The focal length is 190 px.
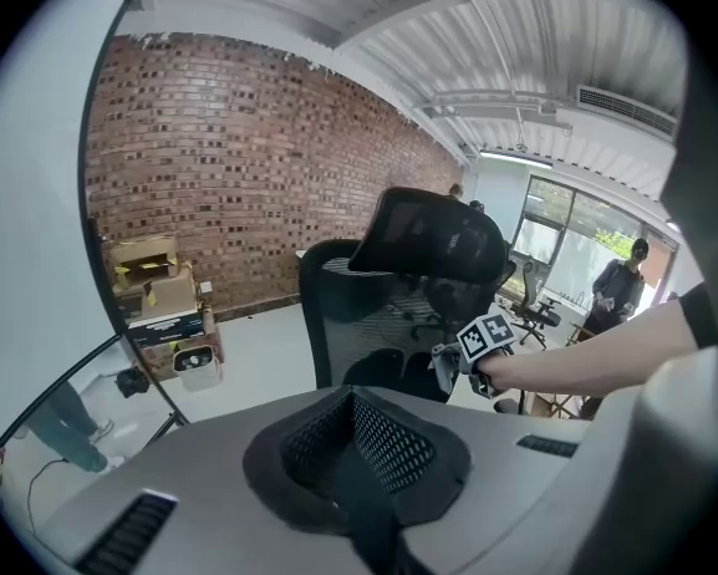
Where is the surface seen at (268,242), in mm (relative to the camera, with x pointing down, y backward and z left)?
(-405, -1542, 805)

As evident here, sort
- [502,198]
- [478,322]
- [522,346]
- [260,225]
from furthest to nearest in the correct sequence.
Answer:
[502,198] > [522,346] > [260,225] > [478,322]

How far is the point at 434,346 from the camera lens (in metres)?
0.47

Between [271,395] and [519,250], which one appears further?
[519,250]

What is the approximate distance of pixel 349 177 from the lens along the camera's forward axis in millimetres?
1781

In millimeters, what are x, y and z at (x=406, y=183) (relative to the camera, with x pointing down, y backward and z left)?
(-1434, -2358, -657)

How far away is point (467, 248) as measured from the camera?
0.34 metres

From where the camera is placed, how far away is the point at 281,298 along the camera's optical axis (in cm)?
186.6

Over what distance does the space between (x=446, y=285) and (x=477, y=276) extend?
2.87 inches

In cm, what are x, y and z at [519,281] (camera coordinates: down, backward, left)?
(-10.5, -302.9, -313.1)

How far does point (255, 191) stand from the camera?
4.210ft

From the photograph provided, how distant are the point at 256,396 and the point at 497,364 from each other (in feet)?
4.15

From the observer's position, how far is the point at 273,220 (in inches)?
58.65

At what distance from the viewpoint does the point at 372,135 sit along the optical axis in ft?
5.59

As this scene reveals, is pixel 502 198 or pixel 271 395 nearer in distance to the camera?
pixel 271 395

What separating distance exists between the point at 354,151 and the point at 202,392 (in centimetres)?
240.4

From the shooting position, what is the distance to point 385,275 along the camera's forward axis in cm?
36.8

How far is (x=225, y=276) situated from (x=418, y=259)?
163.8 centimetres

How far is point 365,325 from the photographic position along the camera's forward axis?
0.40 m

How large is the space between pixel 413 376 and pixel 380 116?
243.7 cm

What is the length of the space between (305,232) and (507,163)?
3937 millimetres

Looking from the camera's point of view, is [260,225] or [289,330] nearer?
[260,225]

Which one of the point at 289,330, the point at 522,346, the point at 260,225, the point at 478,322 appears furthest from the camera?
the point at 522,346
